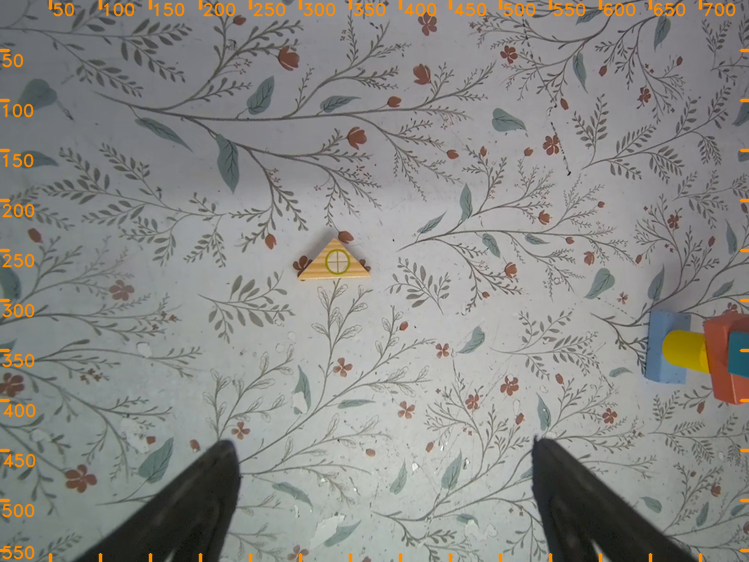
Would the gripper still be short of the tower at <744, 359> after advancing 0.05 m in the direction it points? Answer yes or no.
Yes
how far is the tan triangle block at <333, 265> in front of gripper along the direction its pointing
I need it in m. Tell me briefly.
Looks like 0.155 m.
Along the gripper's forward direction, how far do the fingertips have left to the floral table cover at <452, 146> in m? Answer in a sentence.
That'd be 0.222 m.
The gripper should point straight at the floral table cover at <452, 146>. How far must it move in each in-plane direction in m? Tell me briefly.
About 0.056 m right and 0.062 m up.
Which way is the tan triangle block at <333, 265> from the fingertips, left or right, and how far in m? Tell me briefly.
Approximately 0.039 m left.
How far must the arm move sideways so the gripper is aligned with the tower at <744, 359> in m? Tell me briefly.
0.259 m right, approximately.
